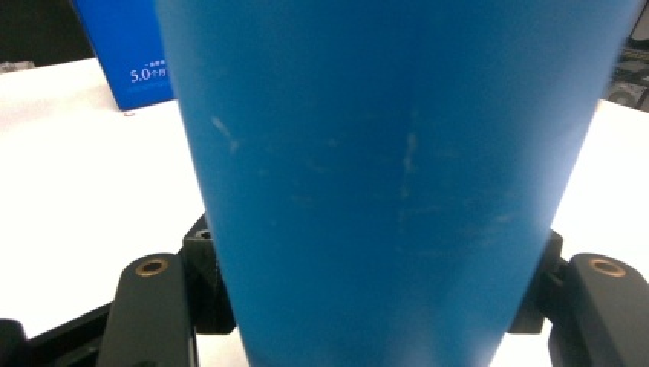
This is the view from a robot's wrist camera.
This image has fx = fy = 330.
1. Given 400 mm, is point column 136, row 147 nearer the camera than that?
yes
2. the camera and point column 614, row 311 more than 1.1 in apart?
yes
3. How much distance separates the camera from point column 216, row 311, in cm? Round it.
8
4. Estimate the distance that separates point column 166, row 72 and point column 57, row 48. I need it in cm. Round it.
160
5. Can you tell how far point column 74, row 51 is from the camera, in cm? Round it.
148
